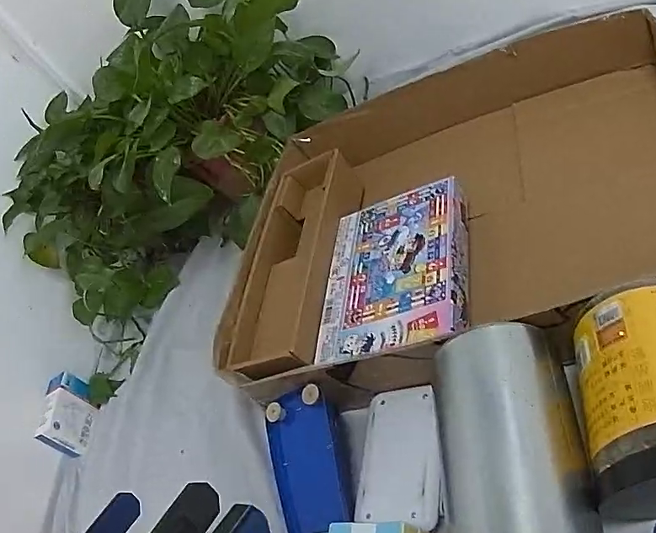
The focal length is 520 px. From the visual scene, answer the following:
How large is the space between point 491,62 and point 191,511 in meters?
0.52

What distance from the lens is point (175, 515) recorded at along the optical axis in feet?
0.71

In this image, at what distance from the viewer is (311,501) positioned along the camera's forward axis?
36.9 centimetres

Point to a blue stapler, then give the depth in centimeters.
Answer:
(306, 465), 38.3 centimeters

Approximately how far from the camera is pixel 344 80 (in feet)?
2.51

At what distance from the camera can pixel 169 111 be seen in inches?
25.15

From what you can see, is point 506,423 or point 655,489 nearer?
point 655,489

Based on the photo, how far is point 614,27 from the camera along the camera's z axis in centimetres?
44.5

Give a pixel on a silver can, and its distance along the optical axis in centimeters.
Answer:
[514,465], 23.9 centimeters

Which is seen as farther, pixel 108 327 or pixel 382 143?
pixel 108 327

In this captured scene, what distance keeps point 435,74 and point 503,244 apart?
0.24 m

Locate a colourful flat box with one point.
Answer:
[399, 269]

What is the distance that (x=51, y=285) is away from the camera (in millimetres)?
815

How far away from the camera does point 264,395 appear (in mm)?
436

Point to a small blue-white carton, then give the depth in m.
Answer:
[66, 421], 0.721 m

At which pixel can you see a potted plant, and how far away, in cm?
(178, 136), 65.6 cm

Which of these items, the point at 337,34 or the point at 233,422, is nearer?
the point at 233,422

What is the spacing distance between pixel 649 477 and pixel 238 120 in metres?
0.61

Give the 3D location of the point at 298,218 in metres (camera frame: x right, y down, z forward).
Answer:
(-0.036, -0.057, 0.614)

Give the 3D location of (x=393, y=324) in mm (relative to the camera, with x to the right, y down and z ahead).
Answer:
(53, 47, 415)

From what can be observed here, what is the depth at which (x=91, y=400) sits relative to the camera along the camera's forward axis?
0.76 m

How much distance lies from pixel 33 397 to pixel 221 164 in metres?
0.48
